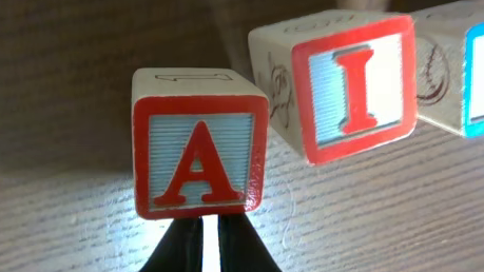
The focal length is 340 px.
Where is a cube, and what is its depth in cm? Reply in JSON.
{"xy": [199, 115], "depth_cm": 7.2}
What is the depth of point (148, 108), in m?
0.070
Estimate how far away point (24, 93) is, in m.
0.092
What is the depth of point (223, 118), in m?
0.073
